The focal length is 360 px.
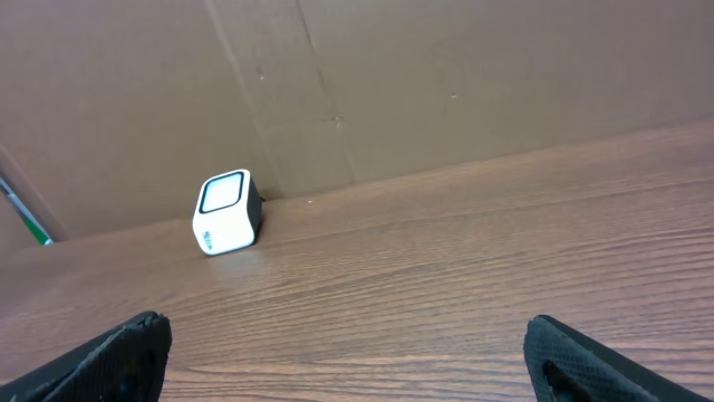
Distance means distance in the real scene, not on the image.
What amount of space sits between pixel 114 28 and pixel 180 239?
1.248 feet

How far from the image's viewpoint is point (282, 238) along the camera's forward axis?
56.1cm

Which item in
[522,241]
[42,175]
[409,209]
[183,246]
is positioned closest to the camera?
[522,241]

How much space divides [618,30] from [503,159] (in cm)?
22.4

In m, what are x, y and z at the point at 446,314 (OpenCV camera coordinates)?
(0.086, 0.106, 0.333)

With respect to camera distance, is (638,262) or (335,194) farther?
(335,194)

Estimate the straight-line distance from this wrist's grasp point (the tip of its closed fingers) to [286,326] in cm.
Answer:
30.9

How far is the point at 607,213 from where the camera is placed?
15.43 inches

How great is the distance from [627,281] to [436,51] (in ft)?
1.27

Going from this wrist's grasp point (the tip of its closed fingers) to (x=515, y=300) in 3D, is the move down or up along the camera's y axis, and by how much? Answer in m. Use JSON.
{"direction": "down", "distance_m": 0.056}

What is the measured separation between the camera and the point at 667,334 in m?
0.26

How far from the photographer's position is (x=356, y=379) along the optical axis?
0.978 feet

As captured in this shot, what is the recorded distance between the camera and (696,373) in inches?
9.10

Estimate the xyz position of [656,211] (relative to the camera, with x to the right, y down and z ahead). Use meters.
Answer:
(0.315, 0.013, 0.373)

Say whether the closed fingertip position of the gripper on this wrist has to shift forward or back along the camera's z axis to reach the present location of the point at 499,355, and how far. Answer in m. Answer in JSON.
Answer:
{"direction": "forward", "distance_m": 0.185}

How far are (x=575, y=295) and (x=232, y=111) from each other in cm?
57.8

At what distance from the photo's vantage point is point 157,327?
0.09 meters

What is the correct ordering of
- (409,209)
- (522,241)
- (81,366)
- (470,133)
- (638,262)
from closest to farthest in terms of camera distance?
(81,366) < (638,262) < (522,241) < (409,209) < (470,133)

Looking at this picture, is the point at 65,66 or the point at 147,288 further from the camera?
the point at 65,66

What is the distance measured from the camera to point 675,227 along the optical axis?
34.7 cm

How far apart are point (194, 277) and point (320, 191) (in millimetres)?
266

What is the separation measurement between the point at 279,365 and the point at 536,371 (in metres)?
0.29

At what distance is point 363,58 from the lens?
1.844 ft

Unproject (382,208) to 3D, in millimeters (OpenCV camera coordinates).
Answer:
(43, 13, 556)

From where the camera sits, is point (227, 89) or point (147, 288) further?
point (227, 89)

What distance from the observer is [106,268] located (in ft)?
2.13

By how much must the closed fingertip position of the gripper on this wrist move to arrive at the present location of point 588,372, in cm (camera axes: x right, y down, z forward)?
(4.6, -0.1, -2.5)
